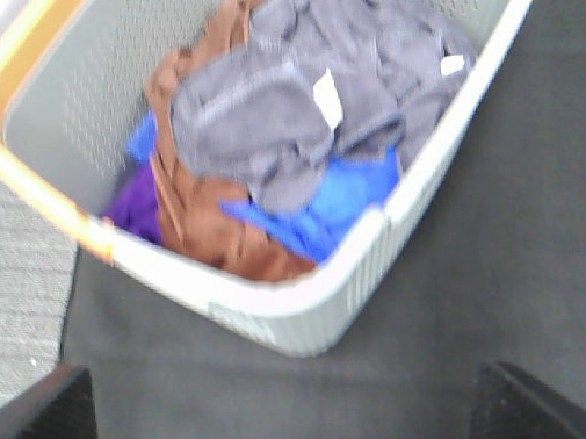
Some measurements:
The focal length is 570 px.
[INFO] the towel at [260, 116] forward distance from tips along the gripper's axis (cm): 30.9
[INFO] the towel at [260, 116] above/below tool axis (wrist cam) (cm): up 1.9
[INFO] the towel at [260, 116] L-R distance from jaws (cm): left 1.1
